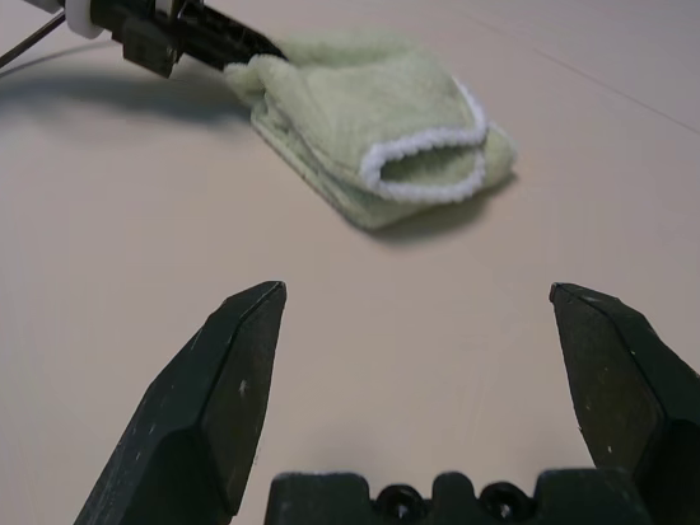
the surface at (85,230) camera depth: 0.25 m
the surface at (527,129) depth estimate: 0.36 m
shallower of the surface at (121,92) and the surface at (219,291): The surface at (219,291)
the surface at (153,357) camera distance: 0.20 m
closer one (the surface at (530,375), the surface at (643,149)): The surface at (530,375)
